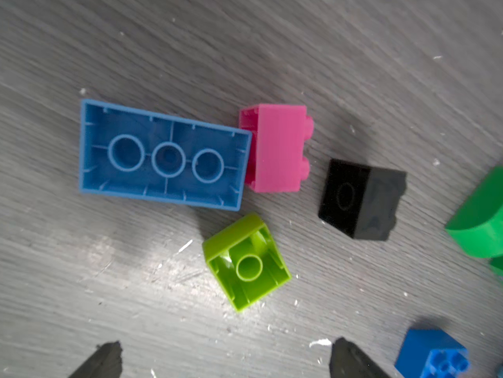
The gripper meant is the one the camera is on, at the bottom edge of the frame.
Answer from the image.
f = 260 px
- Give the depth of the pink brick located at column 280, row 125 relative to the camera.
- About 3.9 inches.
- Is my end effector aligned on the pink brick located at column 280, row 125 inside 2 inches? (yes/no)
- No.
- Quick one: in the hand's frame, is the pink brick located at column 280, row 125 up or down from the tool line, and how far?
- Up by 2.7 inches.
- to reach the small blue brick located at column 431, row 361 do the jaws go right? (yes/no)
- Yes.
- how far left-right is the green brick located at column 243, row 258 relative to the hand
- Right by 0.4 inches.
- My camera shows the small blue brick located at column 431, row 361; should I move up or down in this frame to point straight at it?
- Down.
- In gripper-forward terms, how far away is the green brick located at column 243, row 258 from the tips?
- About 1.5 inches.
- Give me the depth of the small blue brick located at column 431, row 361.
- About 6.9 inches.
